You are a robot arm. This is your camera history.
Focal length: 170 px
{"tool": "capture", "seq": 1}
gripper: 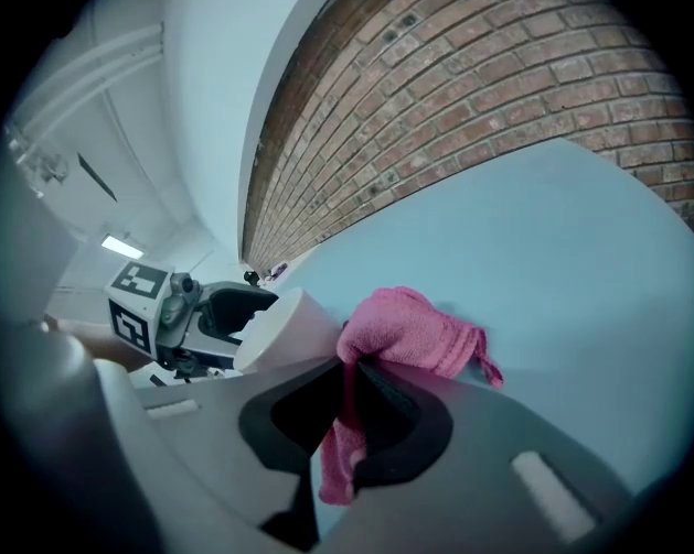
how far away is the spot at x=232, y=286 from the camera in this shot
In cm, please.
roughly 20.8 centimetres
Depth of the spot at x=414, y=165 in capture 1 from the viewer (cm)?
roughly 43.1 centimetres
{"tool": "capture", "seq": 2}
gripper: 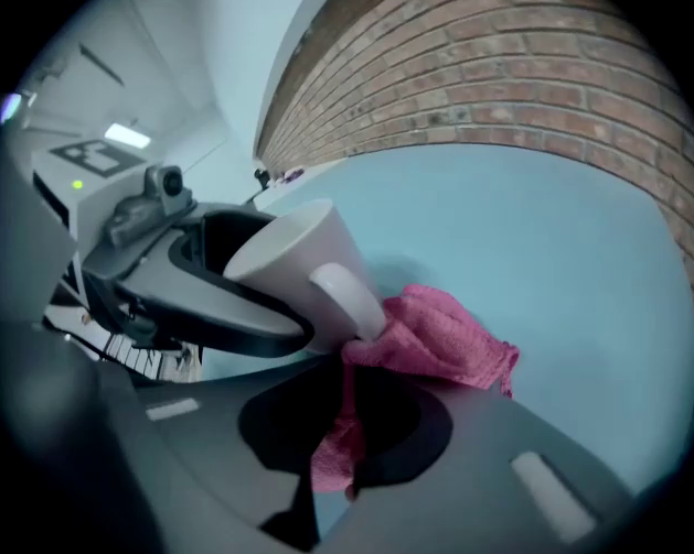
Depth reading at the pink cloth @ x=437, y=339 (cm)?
roughly 8.8 centimetres
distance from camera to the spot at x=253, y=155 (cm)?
roughly 251.6 centimetres
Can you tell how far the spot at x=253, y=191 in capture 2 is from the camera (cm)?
roughly 312.6 centimetres
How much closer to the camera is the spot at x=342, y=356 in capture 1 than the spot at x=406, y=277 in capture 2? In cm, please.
5.5 centimetres
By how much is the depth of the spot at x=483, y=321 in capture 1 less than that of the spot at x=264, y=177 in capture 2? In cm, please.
250.5 centimetres
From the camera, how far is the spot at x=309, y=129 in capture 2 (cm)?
roughly 87.3 centimetres
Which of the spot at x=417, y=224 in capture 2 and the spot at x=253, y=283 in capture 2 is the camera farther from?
the spot at x=417, y=224 in capture 2
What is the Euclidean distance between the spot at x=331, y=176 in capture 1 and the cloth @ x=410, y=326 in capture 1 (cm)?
roughly 71.1 centimetres
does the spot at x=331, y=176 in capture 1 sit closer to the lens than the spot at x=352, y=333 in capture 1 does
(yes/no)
no
